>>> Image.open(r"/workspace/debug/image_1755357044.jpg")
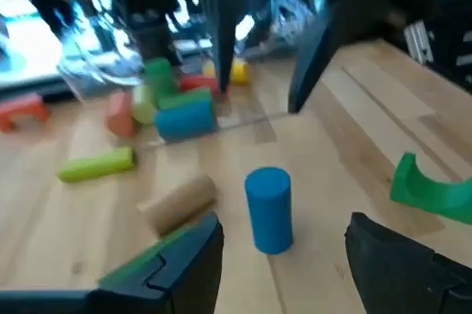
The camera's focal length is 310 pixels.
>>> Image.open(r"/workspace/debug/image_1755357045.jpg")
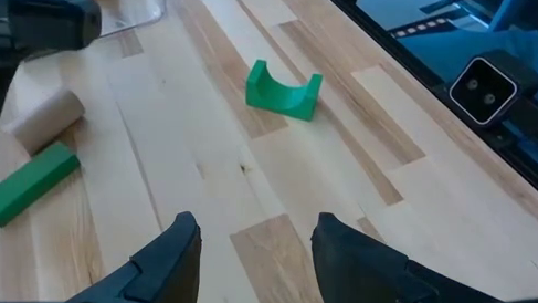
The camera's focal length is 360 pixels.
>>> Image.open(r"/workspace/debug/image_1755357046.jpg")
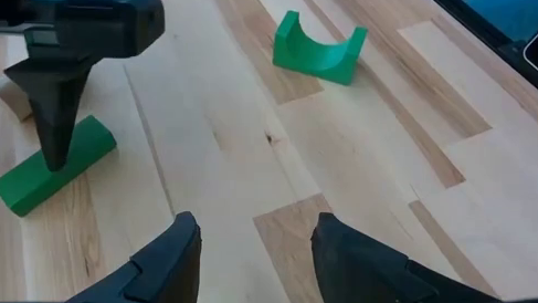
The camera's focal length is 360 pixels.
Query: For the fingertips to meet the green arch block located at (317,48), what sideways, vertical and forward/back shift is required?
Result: right: 62 mm / up: 50 mm / forward: 191 mm
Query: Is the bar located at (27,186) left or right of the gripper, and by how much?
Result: left: 127 mm
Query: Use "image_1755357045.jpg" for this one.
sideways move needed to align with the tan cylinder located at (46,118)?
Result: left: 154 mm
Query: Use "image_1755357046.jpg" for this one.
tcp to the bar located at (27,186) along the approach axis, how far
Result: about 100 mm
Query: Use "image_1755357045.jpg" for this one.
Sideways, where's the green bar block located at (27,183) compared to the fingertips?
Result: left: 155 mm
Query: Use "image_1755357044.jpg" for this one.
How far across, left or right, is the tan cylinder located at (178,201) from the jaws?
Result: left: 72 mm
